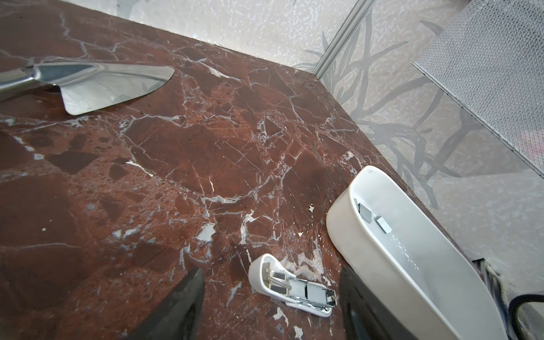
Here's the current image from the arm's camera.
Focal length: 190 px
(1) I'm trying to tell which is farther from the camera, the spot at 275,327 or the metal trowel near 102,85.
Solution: The metal trowel near 102,85
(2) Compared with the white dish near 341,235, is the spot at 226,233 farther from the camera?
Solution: No
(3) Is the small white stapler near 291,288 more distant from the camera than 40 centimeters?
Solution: No
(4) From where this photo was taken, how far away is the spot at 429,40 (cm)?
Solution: 52 centimeters
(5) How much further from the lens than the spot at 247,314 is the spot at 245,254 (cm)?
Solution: 3 centimeters
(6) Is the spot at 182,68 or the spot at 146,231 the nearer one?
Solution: The spot at 146,231
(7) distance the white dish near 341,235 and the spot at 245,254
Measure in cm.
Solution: 13 centimeters
